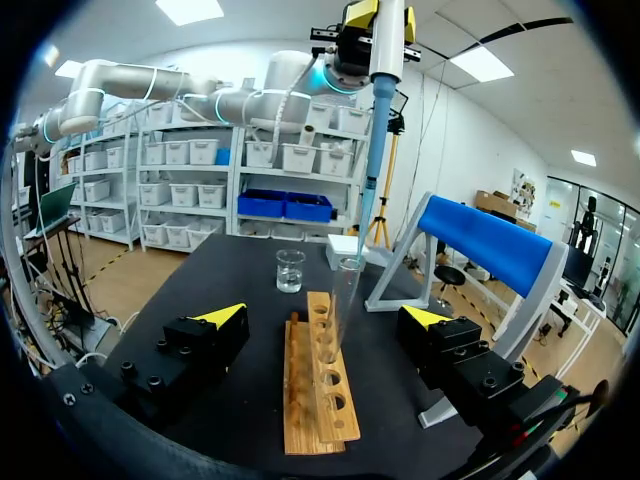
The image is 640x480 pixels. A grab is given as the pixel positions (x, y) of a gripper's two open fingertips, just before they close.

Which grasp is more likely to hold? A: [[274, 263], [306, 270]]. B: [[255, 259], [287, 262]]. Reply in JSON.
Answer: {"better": "A", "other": "finger_hits_object"}

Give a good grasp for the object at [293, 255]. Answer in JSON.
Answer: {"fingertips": [[271, 265], [307, 268]]}

